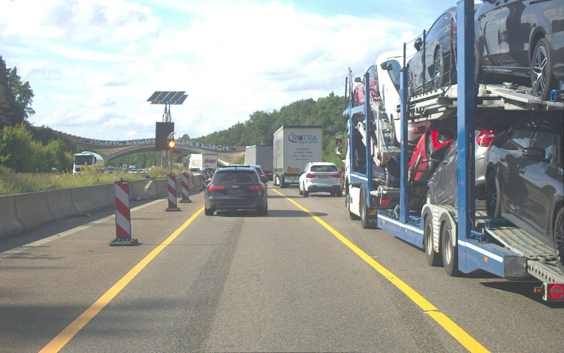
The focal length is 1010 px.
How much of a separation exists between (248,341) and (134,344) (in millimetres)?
982

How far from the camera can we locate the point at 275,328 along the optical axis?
928 centimetres

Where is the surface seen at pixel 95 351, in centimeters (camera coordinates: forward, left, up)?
(820, 150, -144)

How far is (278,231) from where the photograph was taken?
22.6 metres

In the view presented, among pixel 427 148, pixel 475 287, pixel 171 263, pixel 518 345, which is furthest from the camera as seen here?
pixel 427 148

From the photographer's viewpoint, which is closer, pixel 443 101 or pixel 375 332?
pixel 375 332

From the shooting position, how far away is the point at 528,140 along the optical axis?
11.7m

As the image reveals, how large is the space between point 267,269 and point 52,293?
12.0ft

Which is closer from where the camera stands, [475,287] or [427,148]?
[475,287]

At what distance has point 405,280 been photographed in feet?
43.4

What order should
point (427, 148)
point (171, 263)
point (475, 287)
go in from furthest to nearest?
point (427, 148) → point (171, 263) → point (475, 287)

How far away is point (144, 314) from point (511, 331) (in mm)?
3586

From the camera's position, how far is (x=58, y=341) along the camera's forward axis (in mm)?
8650

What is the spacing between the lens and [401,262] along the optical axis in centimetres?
1542

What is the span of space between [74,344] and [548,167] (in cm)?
516

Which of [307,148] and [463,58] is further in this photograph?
[307,148]

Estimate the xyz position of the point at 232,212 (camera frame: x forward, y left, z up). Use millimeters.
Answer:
(31202, 1464, -1214)

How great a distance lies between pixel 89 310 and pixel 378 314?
2987mm

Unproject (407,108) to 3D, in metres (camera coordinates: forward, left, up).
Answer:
(18.44, -2.34, 1.17)

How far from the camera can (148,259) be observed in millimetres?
15895

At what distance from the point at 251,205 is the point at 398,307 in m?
18.1

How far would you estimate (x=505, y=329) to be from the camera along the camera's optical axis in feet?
30.7

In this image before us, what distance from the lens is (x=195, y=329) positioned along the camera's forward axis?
30.3 ft
